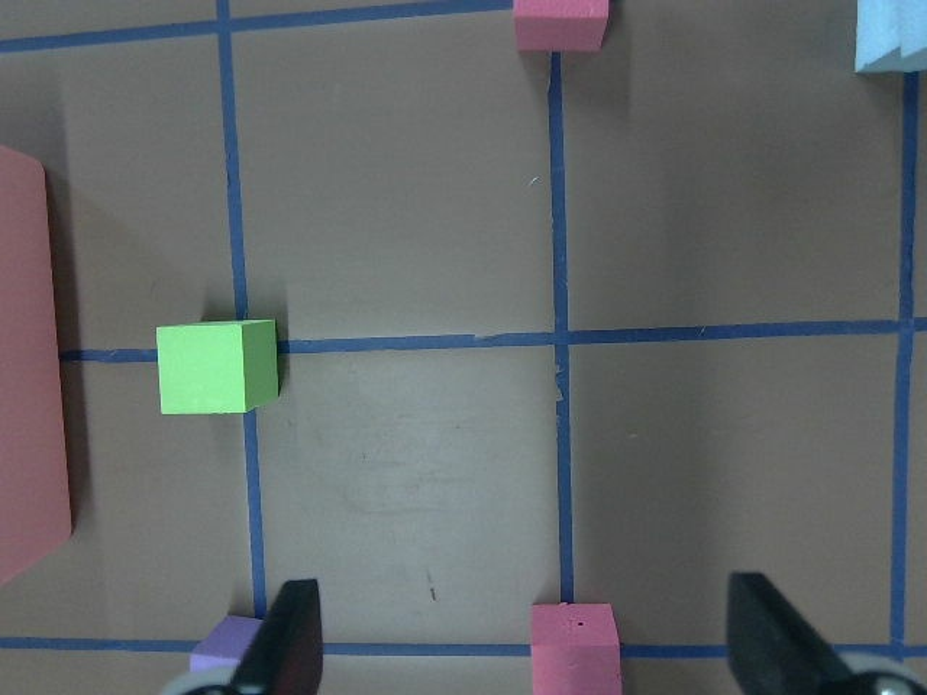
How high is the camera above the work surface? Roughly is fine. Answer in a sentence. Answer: The camera is at 496mm.
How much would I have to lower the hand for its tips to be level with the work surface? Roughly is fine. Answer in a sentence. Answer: The drop is 340mm.
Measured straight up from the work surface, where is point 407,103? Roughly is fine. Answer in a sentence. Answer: It's 0mm up.
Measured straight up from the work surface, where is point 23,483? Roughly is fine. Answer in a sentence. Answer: It's 53mm up.
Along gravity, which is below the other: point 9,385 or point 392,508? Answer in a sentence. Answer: It's point 392,508.
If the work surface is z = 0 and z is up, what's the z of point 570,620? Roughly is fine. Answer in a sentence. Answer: It's 24mm up.
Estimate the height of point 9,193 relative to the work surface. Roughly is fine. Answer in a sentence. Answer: It's 40mm up.
